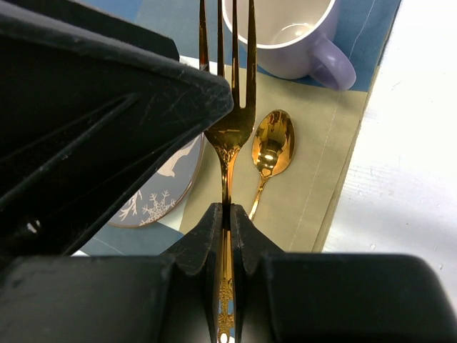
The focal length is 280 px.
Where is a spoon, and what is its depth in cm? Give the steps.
Position in the image: (273, 144)
Opposite edges: (254, 163), (287, 166)
Size in pixels = √((287 − 254)² + (166 − 163)²) = 33 px
Physical size ≈ 3.2 cm
Distance = focal length × physical size ÷ size in pixels = 280 × 3.2 ÷ 33 = 27.2 cm
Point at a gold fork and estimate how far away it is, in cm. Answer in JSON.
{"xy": [230, 132], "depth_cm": 13.4}
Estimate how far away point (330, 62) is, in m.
0.19
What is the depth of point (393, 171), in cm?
24.8
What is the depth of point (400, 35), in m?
0.25
